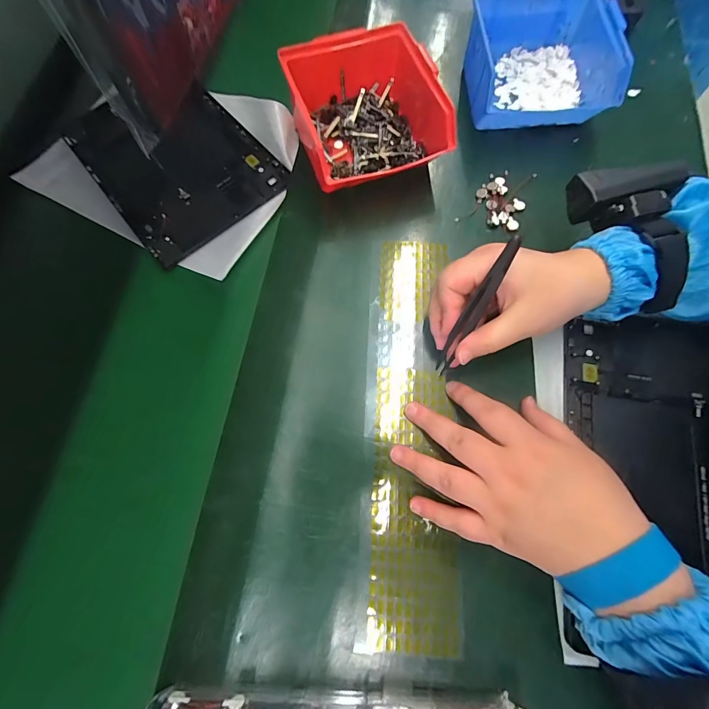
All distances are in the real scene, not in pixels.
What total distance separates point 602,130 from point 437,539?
1.349 ft

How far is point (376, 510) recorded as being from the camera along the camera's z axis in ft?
0.875

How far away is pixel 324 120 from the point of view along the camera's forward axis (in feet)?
1.222

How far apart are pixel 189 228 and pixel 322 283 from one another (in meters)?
0.147

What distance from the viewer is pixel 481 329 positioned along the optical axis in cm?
26.0

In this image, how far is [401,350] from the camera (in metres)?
0.302

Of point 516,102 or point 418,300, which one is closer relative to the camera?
point 418,300

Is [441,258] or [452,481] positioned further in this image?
[441,258]

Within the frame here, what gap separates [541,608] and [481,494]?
88 mm

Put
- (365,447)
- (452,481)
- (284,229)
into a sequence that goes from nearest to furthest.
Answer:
(452,481) → (365,447) → (284,229)

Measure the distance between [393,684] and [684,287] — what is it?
12.84 inches

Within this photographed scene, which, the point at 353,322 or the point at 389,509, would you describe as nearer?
the point at 389,509

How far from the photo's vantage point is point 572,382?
286 mm

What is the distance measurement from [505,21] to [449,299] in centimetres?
32.7

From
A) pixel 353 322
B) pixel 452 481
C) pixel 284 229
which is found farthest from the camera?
pixel 284 229

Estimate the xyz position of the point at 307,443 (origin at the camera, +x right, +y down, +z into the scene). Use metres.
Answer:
(-0.036, 0.068, 0.283)

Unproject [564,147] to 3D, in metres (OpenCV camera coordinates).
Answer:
(0.207, -0.204, 0.367)

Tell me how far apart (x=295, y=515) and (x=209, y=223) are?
0.911 ft

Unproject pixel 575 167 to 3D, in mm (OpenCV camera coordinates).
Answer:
(211, -178, 355)

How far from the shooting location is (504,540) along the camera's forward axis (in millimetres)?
230

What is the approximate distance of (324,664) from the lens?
236 mm

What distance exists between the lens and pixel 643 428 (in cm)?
27.2

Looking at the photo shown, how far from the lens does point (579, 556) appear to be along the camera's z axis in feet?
0.667
